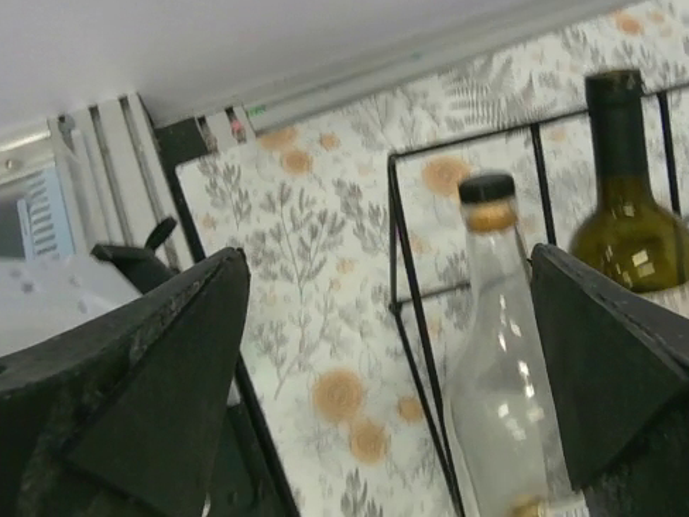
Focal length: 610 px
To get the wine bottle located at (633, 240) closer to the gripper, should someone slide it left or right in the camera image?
left
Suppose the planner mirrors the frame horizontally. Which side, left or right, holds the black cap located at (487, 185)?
left
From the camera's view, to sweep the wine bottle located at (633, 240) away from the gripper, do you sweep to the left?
no
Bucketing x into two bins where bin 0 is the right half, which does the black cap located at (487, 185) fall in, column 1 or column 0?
column 0
